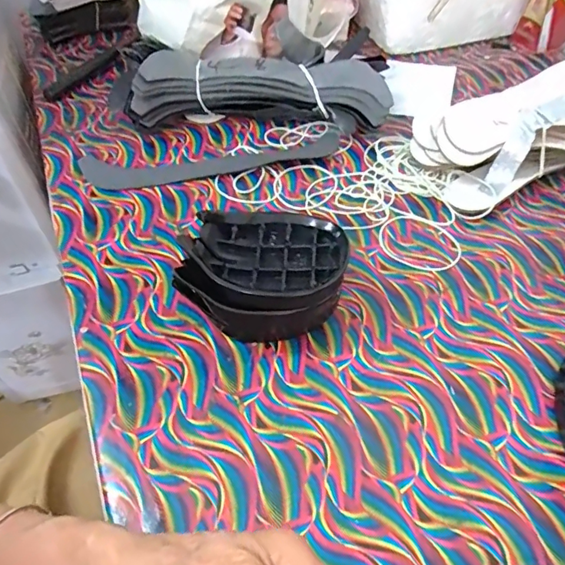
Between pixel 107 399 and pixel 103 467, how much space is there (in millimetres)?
51

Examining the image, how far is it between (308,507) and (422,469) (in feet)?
0.285

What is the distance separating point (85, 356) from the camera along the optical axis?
1.265 feet

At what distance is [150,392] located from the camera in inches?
14.48

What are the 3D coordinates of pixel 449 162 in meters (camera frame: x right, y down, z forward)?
(0.189, -0.136, 0.525)

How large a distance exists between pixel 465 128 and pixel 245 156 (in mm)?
249

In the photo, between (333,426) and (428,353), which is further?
(428,353)

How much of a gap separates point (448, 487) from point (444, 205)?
0.296 metres

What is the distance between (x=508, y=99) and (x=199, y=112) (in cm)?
36.4

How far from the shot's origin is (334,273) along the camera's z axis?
1.156 ft

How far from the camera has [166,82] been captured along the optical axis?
54.0 cm

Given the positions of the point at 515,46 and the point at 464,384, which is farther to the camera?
the point at 515,46

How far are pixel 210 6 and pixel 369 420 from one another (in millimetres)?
508

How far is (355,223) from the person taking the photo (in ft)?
1.594

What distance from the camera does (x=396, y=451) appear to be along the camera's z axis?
0.341 meters

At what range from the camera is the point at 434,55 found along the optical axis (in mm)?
728

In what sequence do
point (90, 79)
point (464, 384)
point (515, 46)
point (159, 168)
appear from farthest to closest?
point (515, 46), point (90, 79), point (159, 168), point (464, 384)

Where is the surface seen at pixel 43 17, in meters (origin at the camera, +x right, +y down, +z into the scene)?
(-0.364, -0.403, 0.703)

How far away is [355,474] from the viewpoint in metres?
0.332

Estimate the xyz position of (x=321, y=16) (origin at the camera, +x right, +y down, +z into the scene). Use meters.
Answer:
(0.059, -0.408, 0.709)

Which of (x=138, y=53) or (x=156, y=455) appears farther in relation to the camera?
(x=138, y=53)

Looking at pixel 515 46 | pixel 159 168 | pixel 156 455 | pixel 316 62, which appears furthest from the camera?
pixel 515 46

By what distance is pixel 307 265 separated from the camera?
0.366 metres
